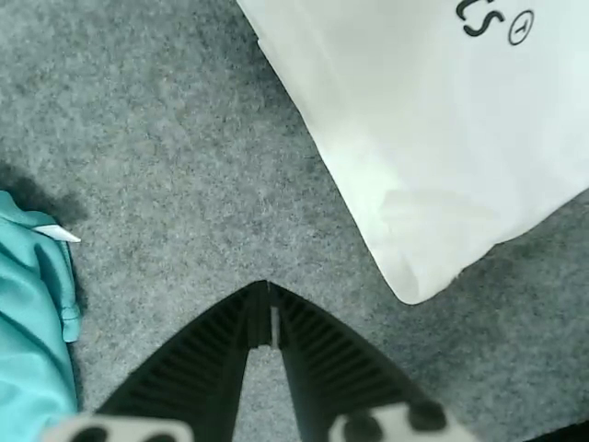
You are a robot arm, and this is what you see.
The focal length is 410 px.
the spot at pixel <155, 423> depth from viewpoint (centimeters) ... 7.7
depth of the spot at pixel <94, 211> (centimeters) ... 18.5
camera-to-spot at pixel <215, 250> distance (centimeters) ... 19.5
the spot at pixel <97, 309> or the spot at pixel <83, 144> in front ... spot at pixel <83, 144>
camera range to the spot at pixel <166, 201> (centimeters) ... 18.4
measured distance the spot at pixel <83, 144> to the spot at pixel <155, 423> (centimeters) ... 13.2
